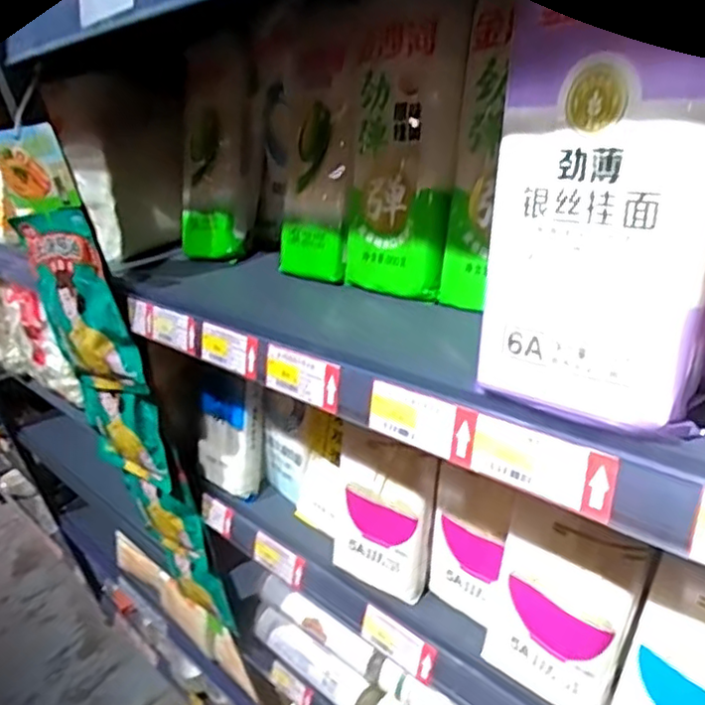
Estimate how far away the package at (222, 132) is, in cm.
82.3
